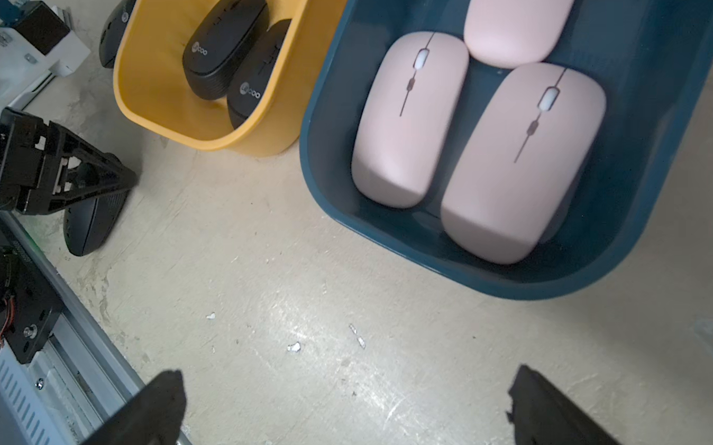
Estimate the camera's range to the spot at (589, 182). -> The depth is 20.3 centimeters.
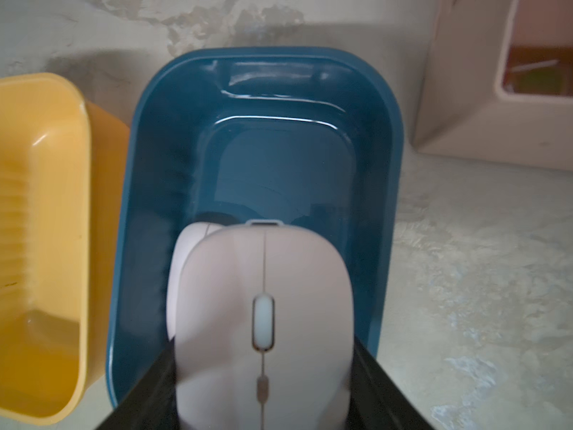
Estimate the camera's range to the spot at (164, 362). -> The depth is 7.4 centimeters.
